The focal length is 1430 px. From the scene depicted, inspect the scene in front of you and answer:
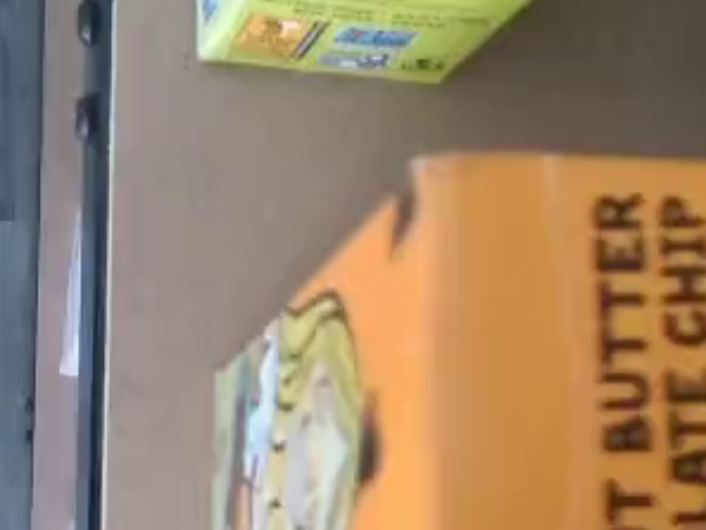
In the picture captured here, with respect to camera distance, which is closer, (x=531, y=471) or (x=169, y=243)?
(x=531, y=471)

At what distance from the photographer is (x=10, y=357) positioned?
3.157 feet

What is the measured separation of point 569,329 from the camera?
0.120 meters

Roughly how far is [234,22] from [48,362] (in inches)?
26.28

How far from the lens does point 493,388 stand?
0.117 metres

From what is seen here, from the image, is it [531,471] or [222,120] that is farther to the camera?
[222,120]

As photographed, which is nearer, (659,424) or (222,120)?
(659,424)

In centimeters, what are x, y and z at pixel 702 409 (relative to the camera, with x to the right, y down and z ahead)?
(2.9, 1.2, 12.0)

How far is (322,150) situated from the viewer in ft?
0.920

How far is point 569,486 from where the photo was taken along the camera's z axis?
117 millimetres

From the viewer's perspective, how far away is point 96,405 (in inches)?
10.76

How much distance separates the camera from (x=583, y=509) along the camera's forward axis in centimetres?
11.6

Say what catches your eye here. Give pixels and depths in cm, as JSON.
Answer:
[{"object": "tan board", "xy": [222, 255], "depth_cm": 27.2}]

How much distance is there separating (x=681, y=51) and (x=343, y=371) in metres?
0.178

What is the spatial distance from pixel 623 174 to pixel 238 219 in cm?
15.7

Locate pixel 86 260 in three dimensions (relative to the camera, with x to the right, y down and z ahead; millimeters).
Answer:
(-54, -1, 287)

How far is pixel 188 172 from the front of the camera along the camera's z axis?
0.273 meters
